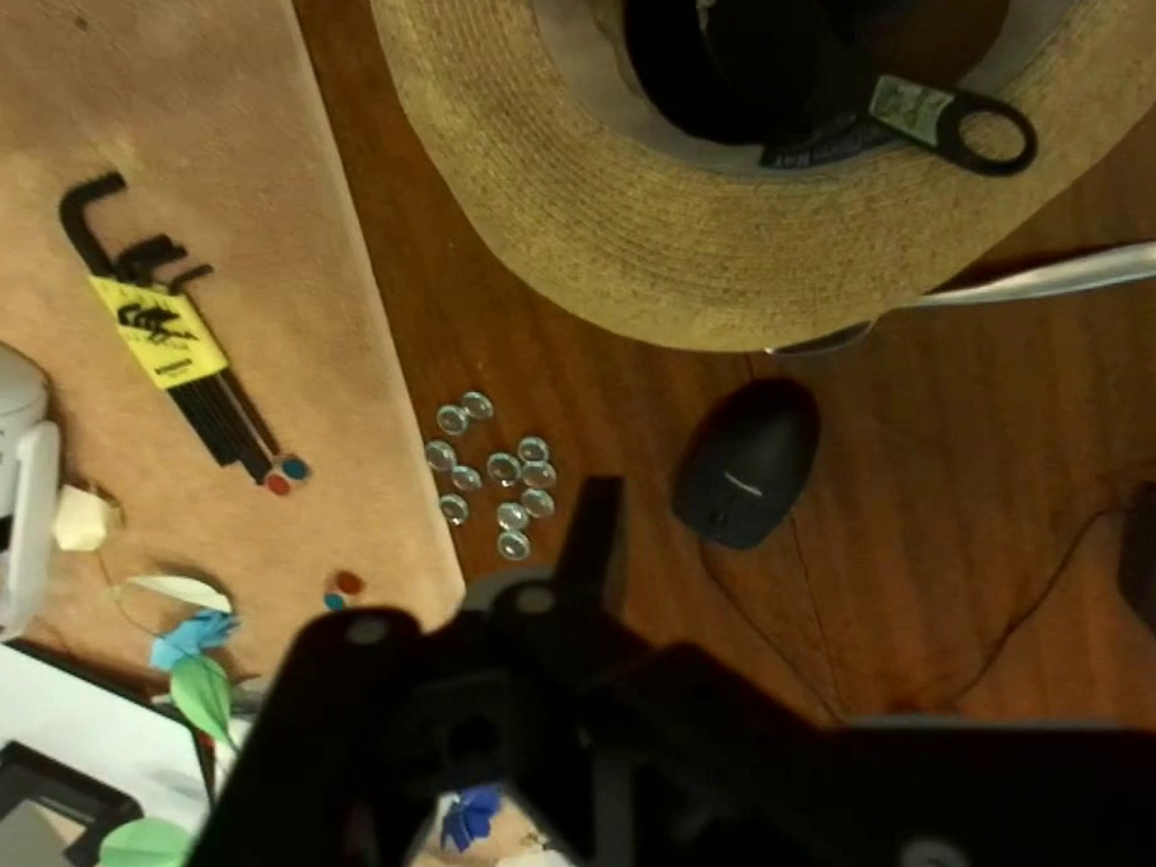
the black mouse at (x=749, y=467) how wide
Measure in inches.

Around 2.5 inches.

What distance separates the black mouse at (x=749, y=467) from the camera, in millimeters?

Around 485 millimeters.

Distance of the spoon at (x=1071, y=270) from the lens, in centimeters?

Around 43.1 centimeters.

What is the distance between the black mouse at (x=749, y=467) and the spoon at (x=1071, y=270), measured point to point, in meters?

Around 0.182 meters.

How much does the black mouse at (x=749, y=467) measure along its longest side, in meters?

Around 0.105 meters.

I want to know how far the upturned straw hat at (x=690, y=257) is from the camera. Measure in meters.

Around 0.343 meters.

